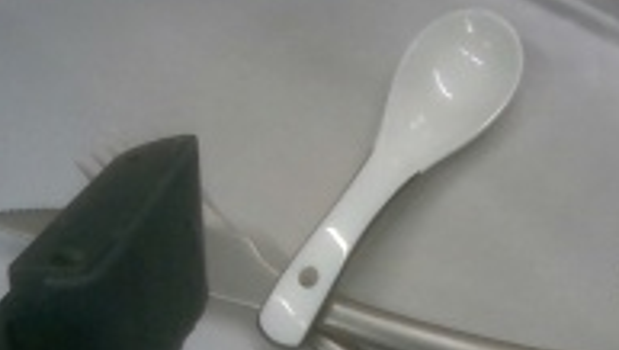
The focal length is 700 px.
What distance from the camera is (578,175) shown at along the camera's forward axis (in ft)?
0.748

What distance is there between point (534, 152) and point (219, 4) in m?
0.147

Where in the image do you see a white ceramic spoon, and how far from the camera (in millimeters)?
(405, 146), 229 millimeters

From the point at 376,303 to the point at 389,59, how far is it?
0.098 m

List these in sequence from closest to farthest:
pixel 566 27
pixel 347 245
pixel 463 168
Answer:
pixel 347 245 < pixel 463 168 < pixel 566 27

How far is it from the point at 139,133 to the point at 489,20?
137 millimetres

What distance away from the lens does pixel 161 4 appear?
30.6 cm

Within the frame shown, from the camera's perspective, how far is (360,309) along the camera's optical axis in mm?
206

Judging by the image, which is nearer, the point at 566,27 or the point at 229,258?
the point at 229,258

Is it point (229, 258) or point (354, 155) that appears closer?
point (229, 258)

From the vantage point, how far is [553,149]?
0.234m

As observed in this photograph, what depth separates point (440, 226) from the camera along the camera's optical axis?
0.228 metres

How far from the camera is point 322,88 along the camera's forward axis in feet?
0.873

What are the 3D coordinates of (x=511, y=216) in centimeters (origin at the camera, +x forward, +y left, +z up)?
(22.5, -6.6, -1.4)

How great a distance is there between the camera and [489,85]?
0.236 m

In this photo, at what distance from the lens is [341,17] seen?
0.283 metres

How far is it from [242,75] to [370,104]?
0.054 m

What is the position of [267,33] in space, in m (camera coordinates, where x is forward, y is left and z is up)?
(0.286, 0.017, 0.058)
